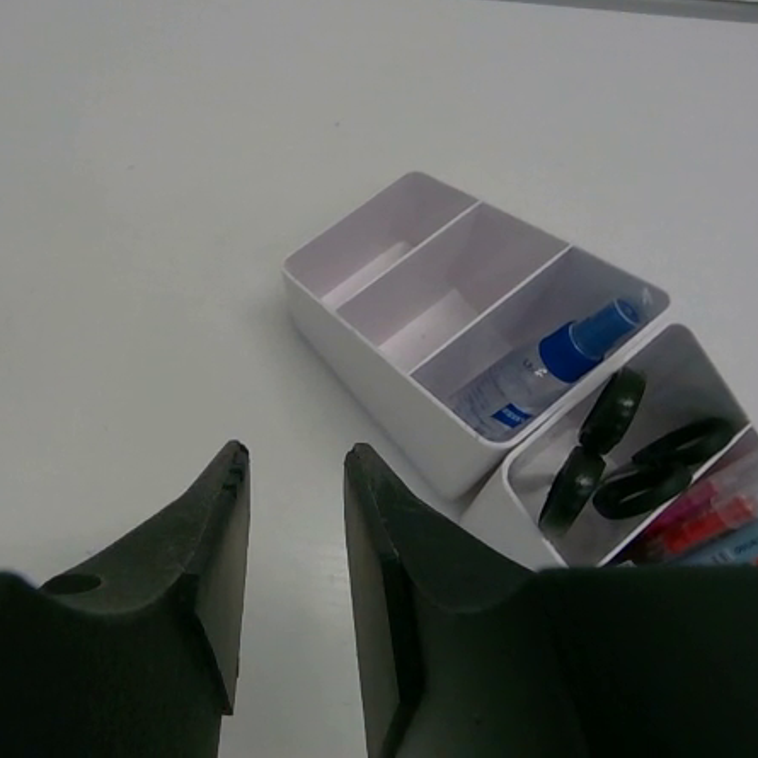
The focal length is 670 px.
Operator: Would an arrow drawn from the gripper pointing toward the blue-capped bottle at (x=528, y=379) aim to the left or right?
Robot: right
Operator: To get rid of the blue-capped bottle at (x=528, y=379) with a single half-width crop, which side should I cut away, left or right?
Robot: right
